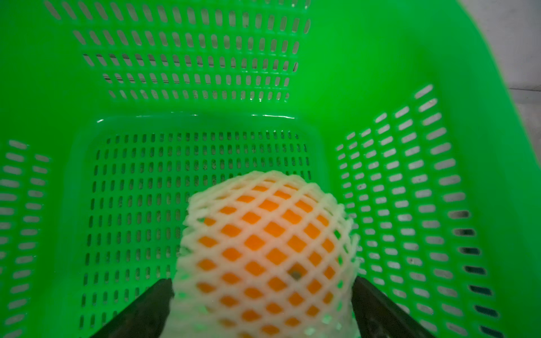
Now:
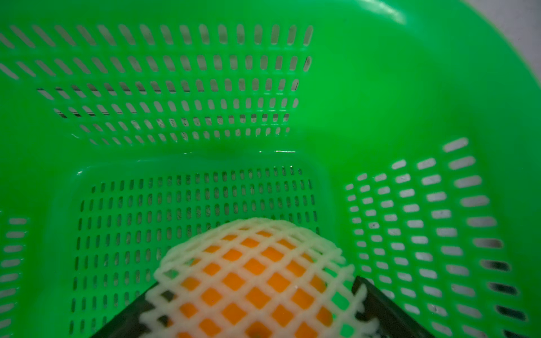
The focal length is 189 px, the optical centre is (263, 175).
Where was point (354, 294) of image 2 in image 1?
moved
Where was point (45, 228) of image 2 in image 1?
[70, 169]
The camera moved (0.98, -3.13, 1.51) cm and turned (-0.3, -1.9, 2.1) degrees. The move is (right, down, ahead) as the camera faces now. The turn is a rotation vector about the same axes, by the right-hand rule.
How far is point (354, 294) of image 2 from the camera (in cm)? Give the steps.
Match in image 1: it moved, so can't triangulate
Depth ~ 9.2 cm
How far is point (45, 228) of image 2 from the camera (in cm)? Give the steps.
Match in image 1: (70, 169)
Lens distortion: small
With the camera's turn undone = (70, 169) rotated by (0.3, 1.9, -2.1) degrees = (82, 175)
Disparity in y = 175 - 228 = -53 px
Pixels from centre = 175 - 175 = 0 px
Depth = (focal length * move down - pixels from centre * move ahead) / disparity = (189 * (-3.13) - 0 * 1.51) / (-53) = (-591.57 - 0) / (-53) = -591.57 / (-53) = 11.2 cm
